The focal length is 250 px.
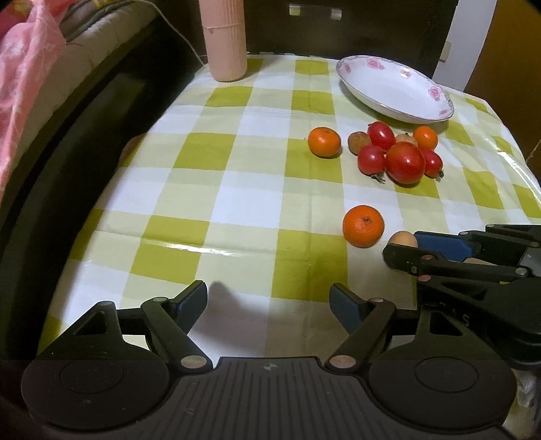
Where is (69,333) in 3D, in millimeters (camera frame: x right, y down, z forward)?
(-69, 36, 61)

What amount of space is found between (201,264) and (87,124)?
22.8cm

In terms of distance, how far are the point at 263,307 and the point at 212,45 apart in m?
0.333

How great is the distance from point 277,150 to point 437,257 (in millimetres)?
182

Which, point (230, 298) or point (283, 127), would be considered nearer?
point (230, 298)

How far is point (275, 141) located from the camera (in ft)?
0.849

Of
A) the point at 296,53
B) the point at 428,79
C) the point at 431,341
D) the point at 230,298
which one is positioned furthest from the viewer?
the point at 296,53

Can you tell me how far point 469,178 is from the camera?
0.239 meters

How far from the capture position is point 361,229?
0.179 meters

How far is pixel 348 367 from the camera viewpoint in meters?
0.057

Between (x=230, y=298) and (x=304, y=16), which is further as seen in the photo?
(x=304, y=16)

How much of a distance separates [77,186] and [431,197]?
378 mm

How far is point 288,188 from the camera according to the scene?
225mm

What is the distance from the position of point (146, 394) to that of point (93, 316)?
0.049 meters

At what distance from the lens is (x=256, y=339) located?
159 millimetres

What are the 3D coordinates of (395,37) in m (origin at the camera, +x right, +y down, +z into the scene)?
(0.244, -0.368, 0.337)

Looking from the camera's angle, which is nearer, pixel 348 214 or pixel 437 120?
pixel 348 214

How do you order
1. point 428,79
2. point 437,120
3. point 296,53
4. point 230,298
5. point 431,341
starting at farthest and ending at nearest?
point 296,53
point 428,79
point 437,120
point 230,298
point 431,341

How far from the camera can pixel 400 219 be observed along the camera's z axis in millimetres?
211

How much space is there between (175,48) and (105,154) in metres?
0.280

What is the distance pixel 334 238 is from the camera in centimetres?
20.0

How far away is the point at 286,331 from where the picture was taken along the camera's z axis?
16.2cm

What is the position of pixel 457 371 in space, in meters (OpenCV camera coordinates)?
(0.050, 0.038, 0.045)
